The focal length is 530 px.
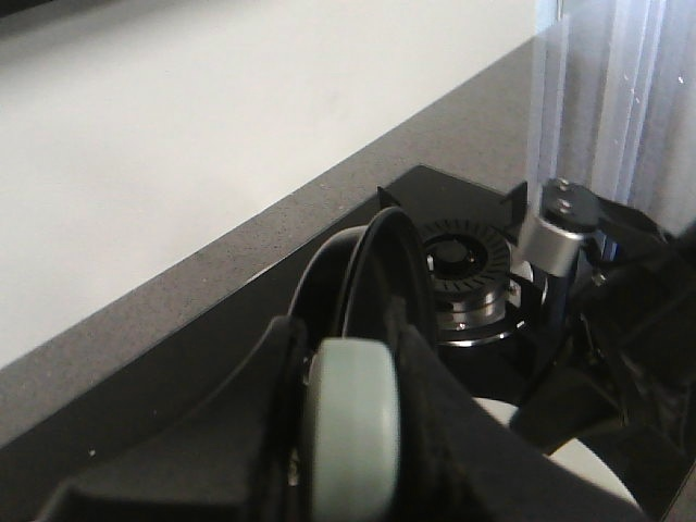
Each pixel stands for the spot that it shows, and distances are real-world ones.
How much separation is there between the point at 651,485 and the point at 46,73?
0.567 meters

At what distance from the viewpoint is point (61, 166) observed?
0.501 meters

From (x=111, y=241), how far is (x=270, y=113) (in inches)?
9.29

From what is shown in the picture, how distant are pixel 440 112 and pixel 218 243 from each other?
42.6 centimetres

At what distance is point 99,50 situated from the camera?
1.596 feet

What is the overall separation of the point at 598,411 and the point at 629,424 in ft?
0.148

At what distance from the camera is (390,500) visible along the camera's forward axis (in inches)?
3.00

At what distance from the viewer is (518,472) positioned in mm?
63

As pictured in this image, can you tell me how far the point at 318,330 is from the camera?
0.146 m

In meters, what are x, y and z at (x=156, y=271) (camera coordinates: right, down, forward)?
(-0.224, 0.040, 0.622)

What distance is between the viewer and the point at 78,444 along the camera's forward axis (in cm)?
45.2

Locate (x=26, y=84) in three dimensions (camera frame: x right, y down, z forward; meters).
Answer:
(-0.272, -0.129, 0.455)

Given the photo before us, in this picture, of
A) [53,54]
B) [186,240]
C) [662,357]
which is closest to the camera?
[662,357]

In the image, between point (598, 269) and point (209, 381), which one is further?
point (209, 381)

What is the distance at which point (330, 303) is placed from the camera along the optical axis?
0.496ft

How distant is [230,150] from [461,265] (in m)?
0.303

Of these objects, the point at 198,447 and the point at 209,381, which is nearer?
the point at 198,447

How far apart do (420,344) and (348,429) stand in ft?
0.097

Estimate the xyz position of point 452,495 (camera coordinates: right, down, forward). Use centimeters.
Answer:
(1.2, 3.0, 6.2)

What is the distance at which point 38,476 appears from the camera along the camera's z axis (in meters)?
0.430

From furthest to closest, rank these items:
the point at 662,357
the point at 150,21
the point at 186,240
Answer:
1. the point at 186,240
2. the point at 150,21
3. the point at 662,357

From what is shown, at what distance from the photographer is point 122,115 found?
1.718 ft

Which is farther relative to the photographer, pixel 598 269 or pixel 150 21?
pixel 150 21
